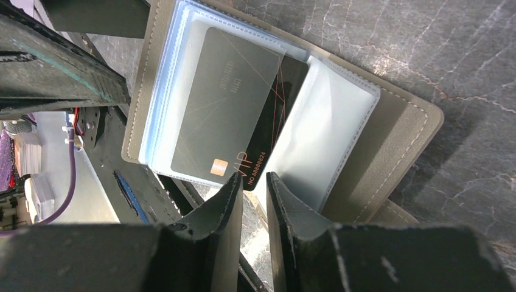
From one end to the other, the black credit card at pixel [224, 140] is roughly 84 mm.
The width across the black credit card at pixel [224, 140] works out to 53 mm.
Measured from the camera, the tan cover at pixel [405, 120] is 109 mm away.
